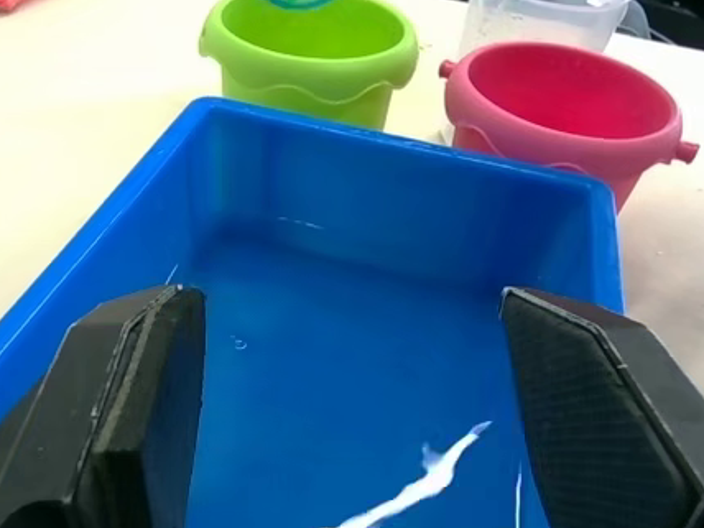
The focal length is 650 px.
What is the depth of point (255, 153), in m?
0.302
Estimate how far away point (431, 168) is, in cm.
28.6
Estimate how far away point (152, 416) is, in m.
0.062
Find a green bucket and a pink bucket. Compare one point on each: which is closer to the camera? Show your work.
Green bucket: at (331, 61), depth ≈ 32.1 cm
Pink bucket: at (532, 88), depth ≈ 37.0 cm
Comparison: 32.1 < 37.0
Answer: green bucket
